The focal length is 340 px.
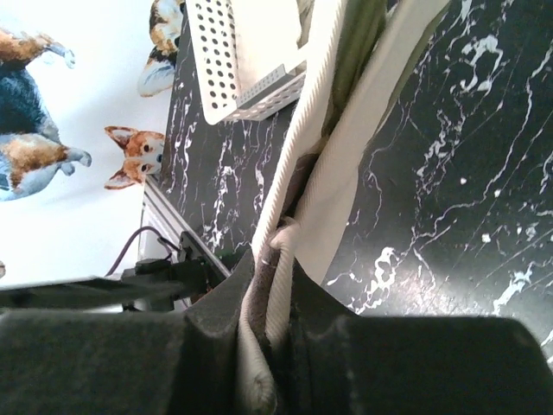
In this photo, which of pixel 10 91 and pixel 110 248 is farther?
pixel 110 248

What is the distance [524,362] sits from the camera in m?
0.031

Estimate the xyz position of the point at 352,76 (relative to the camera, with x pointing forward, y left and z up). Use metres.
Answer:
(0.096, -0.021, 0.038)

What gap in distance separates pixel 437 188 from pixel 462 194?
21 millimetres

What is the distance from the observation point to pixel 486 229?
26.5 cm

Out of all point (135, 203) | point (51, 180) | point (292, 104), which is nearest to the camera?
point (292, 104)

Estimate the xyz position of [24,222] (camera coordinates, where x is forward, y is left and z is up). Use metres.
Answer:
(0.674, 0.508, -0.023)

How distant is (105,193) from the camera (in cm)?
74.9

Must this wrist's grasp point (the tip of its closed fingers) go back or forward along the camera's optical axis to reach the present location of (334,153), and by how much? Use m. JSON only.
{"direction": "back", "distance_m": 0.045}

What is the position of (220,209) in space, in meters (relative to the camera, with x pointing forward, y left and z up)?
(0.561, 0.093, 0.003)

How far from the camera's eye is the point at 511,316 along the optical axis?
256mm

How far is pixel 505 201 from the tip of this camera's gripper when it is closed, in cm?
20.5

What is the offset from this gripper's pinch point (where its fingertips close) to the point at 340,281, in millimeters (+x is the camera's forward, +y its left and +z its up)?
(232, -74, -59)

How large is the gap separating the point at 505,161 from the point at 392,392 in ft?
0.918

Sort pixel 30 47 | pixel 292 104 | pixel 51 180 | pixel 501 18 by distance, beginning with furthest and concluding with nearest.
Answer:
pixel 51 180 > pixel 30 47 > pixel 292 104 > pixel 501 18

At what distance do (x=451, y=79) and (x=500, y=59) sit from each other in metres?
0.035

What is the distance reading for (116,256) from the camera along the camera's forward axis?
33.29 inches

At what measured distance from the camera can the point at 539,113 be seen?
23.4 cm

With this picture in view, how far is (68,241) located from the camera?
0.750m

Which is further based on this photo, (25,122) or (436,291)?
(25,122)

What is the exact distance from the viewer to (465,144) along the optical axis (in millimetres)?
272

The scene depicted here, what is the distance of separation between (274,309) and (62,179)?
0.739m

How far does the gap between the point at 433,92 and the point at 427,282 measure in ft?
0.545

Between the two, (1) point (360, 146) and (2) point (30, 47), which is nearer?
(1) point (360, 146)

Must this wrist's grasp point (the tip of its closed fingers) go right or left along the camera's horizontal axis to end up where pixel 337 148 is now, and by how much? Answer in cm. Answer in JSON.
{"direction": "right", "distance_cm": 2.1}

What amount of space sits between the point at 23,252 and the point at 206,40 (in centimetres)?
60.1

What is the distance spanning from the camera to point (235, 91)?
439mm
